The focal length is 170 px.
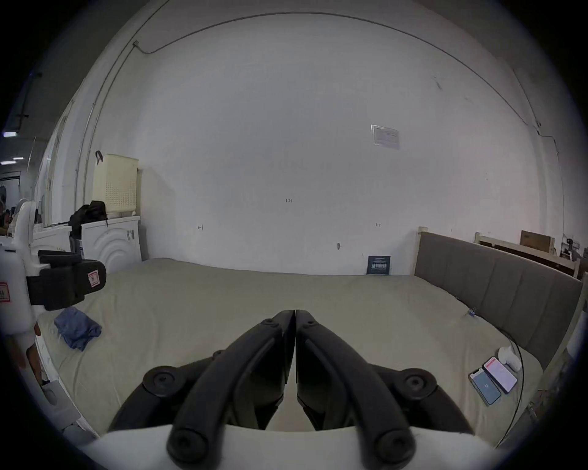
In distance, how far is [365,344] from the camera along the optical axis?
449mm

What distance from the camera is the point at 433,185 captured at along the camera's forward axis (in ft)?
3.402

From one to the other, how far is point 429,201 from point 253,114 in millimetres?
1449

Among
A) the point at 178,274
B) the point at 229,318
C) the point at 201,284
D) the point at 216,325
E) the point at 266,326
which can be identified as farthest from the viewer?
the point at 178,274

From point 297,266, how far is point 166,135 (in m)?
1.524

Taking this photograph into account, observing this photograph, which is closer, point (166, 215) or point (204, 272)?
point (204, 272)

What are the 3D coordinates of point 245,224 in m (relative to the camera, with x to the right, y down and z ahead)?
(-0.323, -0.076, 1.132)

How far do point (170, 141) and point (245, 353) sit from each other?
5.347ft

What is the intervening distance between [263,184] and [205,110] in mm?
804

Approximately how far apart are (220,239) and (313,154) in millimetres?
849

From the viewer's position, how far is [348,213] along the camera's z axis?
1.099 meters

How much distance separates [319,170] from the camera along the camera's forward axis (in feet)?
3.500

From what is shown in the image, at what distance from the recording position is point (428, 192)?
1.047 metres

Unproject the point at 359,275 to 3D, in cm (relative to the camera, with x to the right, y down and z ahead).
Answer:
(43.3, 26.5, 107.6)

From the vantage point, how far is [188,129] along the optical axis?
104.0 centimetres

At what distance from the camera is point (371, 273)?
1137 millimetres

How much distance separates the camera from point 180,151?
1.070 m

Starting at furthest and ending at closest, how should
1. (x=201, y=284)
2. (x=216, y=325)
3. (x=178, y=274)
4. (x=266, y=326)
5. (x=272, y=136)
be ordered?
(x=272, y=136), (x=178, y=274), (x=201, y=284), (x=216, y=325), (x=266, y=326)

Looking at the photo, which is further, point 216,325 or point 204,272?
point 204,272

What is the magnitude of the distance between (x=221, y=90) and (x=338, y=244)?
4.897 ft

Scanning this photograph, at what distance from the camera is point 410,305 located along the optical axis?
0.632 metres

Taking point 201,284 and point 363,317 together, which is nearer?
point 363,317

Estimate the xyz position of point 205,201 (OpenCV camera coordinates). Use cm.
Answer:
(-62.7, -24.1, 111.9)
